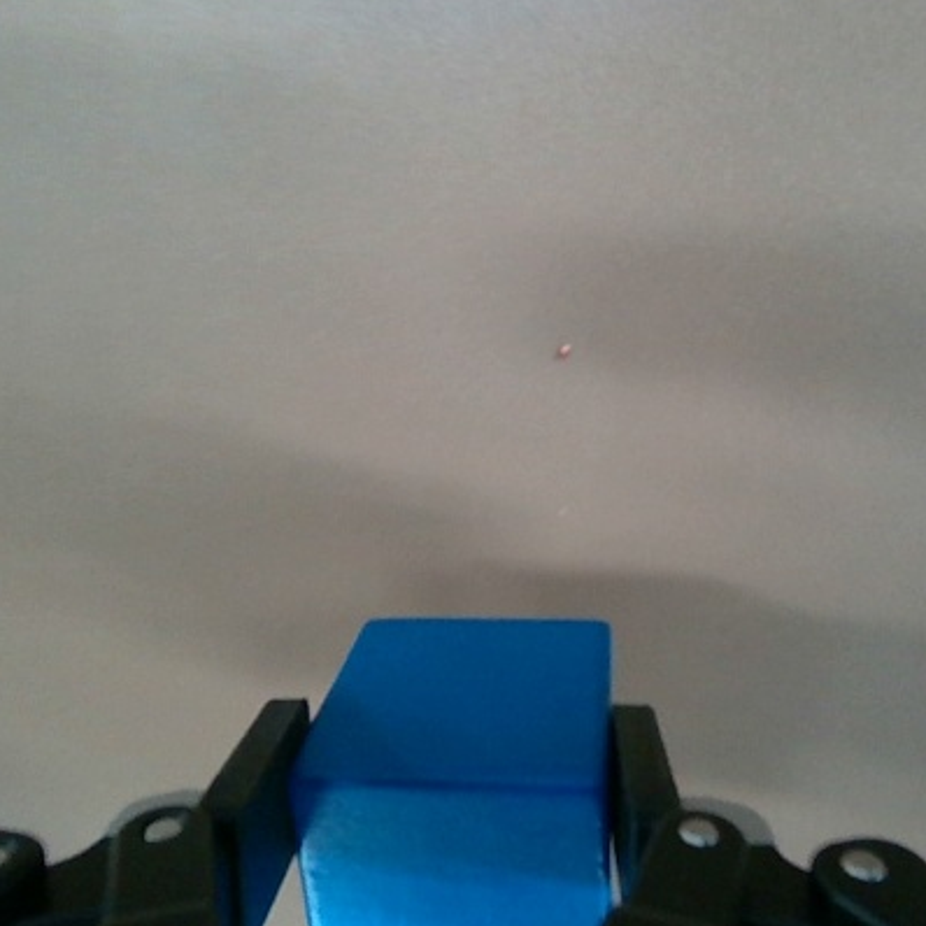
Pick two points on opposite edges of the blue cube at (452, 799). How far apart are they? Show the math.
Real span ≈ 4.8 cm
Endpoints: (291, 799), (608, 799)
Span in the image = 608 - 291 = 317 px
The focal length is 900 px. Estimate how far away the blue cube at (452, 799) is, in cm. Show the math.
Depth = focal length * real span / span in the image = 900 * 4.8 / 317 = 13.6 cm
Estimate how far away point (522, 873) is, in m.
0.137
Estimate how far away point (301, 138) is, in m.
0.203
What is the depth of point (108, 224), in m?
0.216
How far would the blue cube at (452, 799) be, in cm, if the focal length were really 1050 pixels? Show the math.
Depth = focal length * real span / span in the image = 1050 * 4.8 / 317 = 15.9 cm
